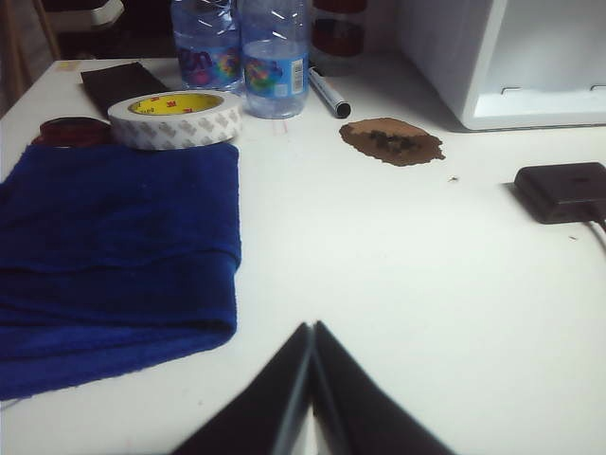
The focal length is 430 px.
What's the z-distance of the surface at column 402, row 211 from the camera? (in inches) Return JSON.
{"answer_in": 13.3}
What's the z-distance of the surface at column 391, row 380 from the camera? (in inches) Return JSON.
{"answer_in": 9.2}
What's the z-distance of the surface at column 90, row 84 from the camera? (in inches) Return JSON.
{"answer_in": 19.1}
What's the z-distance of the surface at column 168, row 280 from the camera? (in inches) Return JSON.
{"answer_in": 10.1}
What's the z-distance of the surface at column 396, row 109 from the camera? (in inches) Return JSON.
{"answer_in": 18.8}
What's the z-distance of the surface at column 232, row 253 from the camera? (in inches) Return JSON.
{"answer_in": 11.1}
